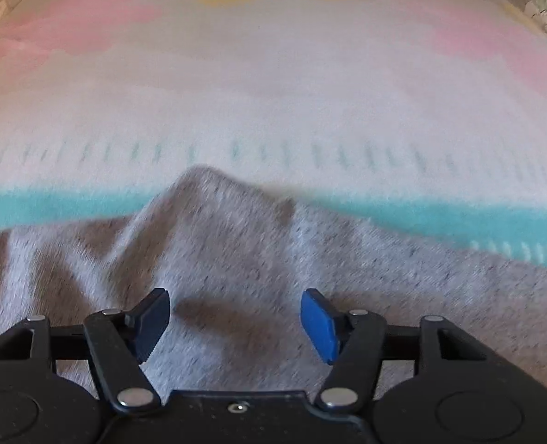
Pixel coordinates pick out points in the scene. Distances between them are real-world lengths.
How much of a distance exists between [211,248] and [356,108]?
177 millimetres

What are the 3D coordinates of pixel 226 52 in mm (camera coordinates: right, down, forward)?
(-44, -167, 317)

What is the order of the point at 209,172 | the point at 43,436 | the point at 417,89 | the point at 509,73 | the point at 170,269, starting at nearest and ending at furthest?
the point at 43,436 < the point at 170,269 < the point at 209,172 < the point at 417,89 < the point at 509,73

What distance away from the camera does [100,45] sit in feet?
1.06

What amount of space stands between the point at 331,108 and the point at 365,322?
0.22 meters

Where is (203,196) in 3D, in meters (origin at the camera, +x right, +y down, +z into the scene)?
(-0.039, -0.014, 0.193)

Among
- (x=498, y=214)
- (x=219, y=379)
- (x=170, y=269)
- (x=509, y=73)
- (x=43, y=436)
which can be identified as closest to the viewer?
(x=43, y=436)

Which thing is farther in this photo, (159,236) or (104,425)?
(159,236)

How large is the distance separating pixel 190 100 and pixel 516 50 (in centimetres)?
49.3

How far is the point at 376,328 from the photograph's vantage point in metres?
0.09

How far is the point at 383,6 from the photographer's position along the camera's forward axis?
16.33 inches

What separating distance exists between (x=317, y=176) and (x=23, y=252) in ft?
0.62

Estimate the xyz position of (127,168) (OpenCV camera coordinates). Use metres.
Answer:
(-0.102, -0.038, 0.232)

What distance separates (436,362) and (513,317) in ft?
0.47

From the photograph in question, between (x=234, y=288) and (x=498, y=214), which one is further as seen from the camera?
(x=498, y=214)

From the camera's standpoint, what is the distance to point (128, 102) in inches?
10.64

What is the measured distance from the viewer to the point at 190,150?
243mm

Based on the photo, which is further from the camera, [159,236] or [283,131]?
[283,131]

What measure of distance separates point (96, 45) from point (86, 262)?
0.963 feet

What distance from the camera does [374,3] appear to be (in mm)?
414

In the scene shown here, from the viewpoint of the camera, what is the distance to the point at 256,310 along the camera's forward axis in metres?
0.17

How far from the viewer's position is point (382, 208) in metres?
0.23

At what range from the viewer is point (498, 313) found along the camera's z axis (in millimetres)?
169
